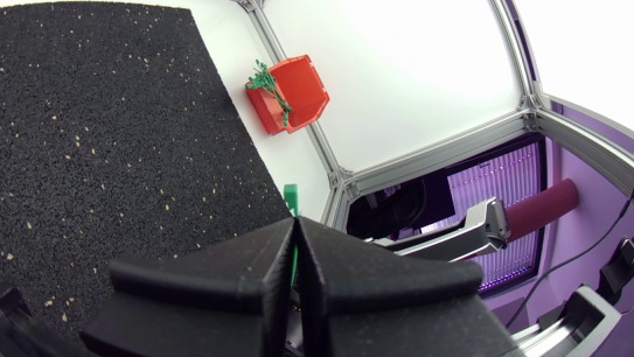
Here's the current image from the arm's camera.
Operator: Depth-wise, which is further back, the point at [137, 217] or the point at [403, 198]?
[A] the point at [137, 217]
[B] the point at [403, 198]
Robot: B
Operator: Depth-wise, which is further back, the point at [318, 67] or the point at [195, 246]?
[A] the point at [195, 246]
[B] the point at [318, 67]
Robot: B
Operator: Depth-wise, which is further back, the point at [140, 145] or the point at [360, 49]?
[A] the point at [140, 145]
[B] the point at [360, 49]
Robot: B
